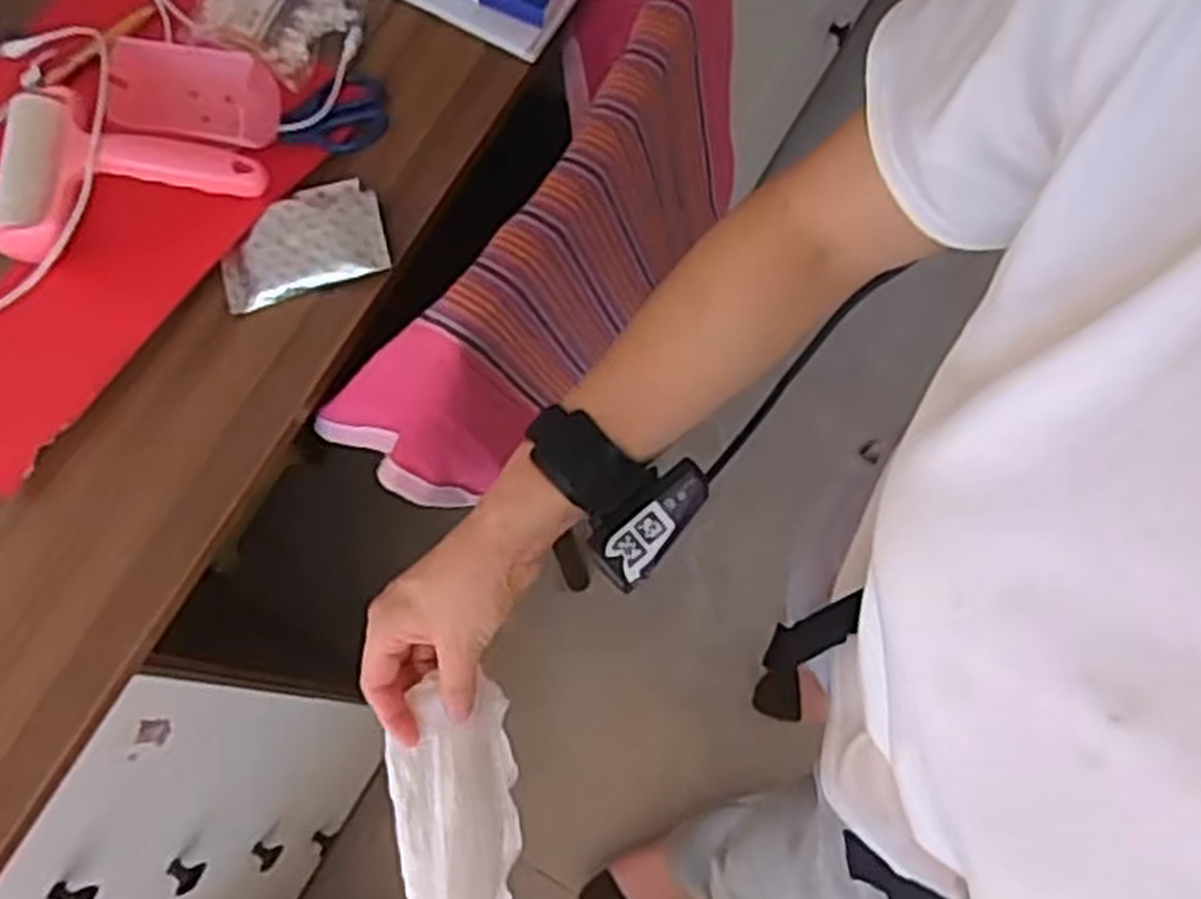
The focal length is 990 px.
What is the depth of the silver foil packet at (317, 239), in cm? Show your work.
Opposite edges: (221, 272), (384, 222)
Real size ≈ 11.7 cm
Size in pixels = sqrt((384 - 221)^2 + (272 - 222)^2) = 170 px
Depth = focal length * real size / size in pixels = 990 * 11.7 / 170 = 68.1 cm
